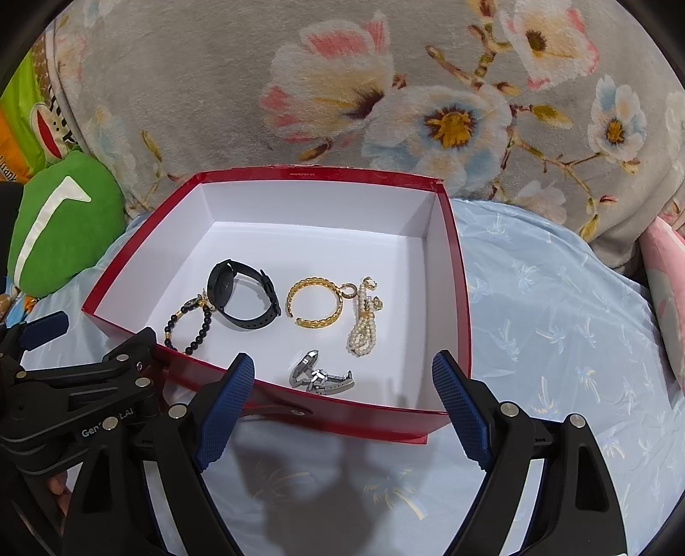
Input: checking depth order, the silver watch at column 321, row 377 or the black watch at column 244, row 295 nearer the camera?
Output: That would be the silver watch.
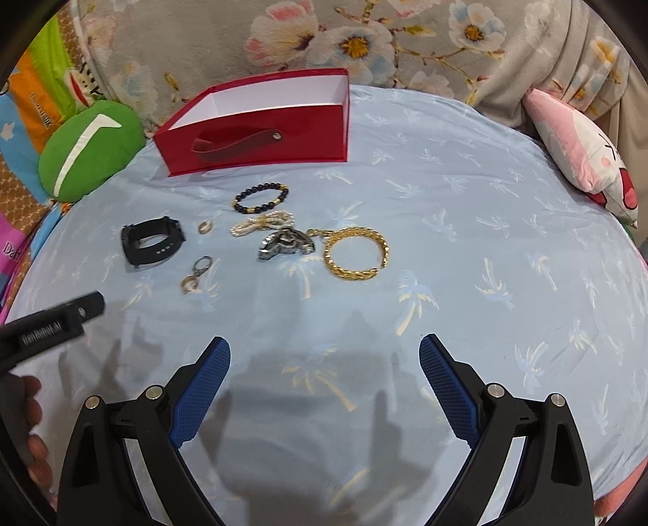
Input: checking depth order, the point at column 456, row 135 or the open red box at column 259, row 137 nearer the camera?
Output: That would be the open red box at column 259, row 137.
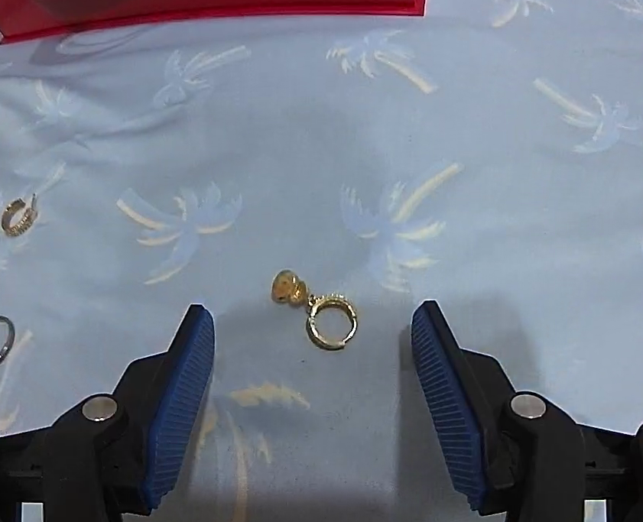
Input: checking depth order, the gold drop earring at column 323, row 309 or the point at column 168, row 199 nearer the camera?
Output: That would be the gold drop earring at column 323, row 309.
